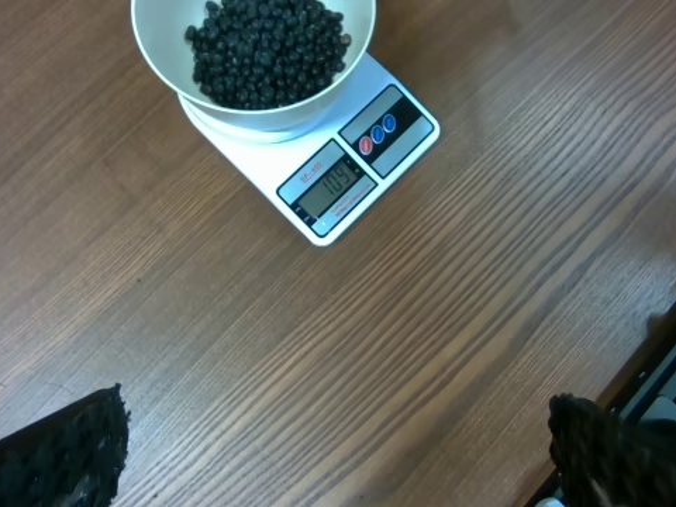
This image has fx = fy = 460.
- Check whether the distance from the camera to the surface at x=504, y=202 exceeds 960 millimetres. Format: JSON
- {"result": false}
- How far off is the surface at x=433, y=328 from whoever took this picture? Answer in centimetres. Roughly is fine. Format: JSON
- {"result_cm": 38}
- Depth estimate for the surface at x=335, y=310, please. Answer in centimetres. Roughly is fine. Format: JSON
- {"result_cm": 38}
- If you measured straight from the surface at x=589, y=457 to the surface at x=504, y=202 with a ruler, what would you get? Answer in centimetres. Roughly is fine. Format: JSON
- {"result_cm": 34}
